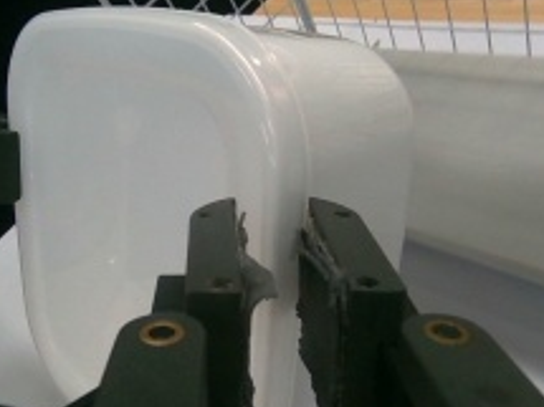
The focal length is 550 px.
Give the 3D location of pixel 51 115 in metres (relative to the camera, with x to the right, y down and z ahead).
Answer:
(-0.067, -0.027, 0.163)

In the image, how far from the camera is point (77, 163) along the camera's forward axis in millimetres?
164

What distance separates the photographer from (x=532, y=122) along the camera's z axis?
335mm

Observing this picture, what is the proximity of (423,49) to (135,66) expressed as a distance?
1.140 ft

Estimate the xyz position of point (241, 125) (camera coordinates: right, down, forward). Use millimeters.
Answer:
(-6, -14, 101)

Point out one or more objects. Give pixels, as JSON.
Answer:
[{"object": "container", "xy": [196, 165]}]

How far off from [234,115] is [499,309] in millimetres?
228

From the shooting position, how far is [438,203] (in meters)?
0.324

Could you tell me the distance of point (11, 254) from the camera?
18.84 inches

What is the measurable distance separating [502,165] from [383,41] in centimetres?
18.6

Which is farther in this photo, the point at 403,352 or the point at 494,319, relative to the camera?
the point at 494,319

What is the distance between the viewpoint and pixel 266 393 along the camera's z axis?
103 millimetres

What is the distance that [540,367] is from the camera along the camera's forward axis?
25.8 centimetres

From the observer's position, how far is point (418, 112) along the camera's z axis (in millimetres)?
378

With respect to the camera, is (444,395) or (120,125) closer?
(444,395)

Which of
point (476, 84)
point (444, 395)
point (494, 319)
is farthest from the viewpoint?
point (476, 84)

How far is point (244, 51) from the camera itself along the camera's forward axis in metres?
0.102

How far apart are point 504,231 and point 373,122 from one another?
0.192 m
